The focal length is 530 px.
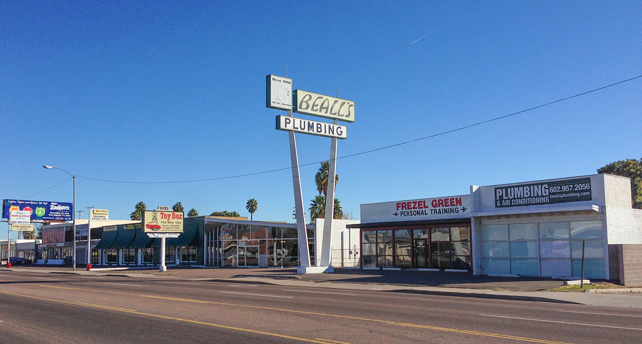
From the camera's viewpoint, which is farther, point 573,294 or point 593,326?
point 573,294

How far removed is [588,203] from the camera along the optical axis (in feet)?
90.5

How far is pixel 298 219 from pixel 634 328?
2617 centimetres

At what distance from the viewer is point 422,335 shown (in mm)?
10641

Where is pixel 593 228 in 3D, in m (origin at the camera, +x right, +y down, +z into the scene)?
(14.14, 2.95, 27.47)

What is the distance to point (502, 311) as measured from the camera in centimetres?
1512

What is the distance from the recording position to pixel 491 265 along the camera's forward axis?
31.7 meters

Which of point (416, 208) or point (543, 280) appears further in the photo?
point (416, 208)

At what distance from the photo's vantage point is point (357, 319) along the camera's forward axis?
13.2 metres

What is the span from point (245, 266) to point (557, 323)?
139 ft

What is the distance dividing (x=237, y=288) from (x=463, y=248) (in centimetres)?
1569

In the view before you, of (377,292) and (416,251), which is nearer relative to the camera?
(377,292)

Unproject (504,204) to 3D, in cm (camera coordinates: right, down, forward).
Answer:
(1081, 194, 3123)

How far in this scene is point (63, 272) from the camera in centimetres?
5091

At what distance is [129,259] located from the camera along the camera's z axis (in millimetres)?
68375

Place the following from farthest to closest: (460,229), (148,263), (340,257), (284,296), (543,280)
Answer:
(148,263)
(340,257)
(460,229)
(543,280)
(284,296)

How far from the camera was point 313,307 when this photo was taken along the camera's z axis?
1606cm

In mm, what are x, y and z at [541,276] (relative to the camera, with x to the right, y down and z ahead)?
(12177, 5785, 29297)

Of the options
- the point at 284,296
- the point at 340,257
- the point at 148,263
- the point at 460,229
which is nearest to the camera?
the point at 284,296

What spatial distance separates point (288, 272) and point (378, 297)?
62.8ft

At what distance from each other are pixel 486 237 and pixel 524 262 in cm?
274

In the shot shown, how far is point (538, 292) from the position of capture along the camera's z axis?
21609 mm

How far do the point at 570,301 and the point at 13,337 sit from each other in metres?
16.9
